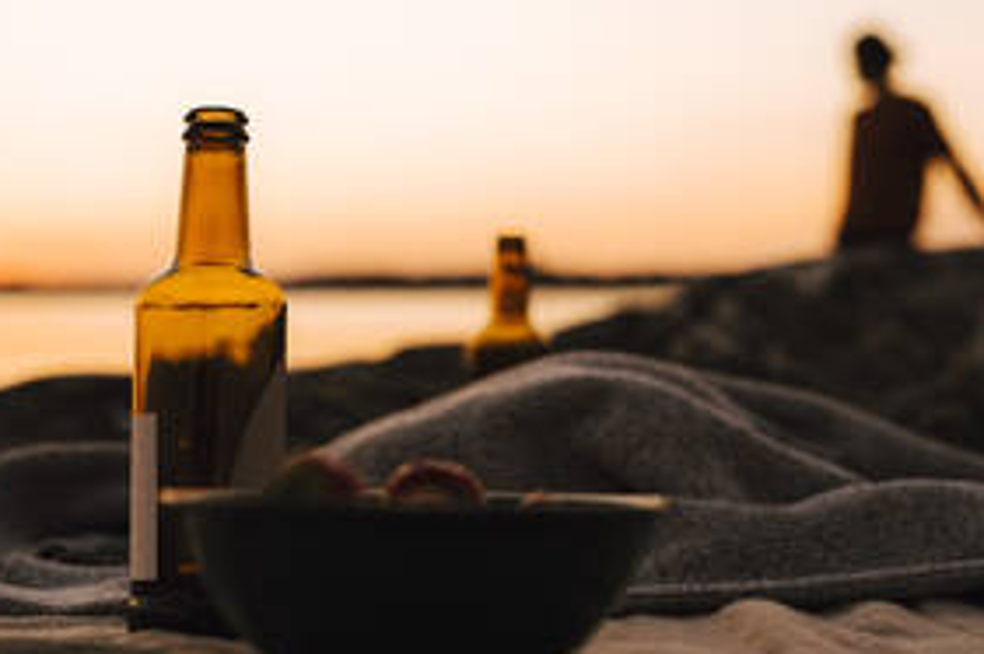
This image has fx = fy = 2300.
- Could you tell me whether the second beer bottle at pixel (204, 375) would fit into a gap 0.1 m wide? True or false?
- true
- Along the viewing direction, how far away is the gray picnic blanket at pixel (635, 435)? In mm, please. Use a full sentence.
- The z-distance from the camera to the gray picnic blanket at pixel (635, 435) is 1244 mm.
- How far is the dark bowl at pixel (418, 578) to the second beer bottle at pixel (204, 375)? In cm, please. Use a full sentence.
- From the dark bowl at pixel (418, 578) to the second beer bottle at pixel (204, 375) it is 23.5 cm.
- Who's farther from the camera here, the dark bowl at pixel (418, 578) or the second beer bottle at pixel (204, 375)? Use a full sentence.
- Of the dark bowl at pixel (418, 578) and the second beer bottle at pixel (204, 375), the one farther from the camera is the second beer bottle.
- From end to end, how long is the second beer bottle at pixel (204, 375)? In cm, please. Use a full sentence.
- At full length, the second beer bottle at pixel (204, 375) measures close to 22.9 cm.
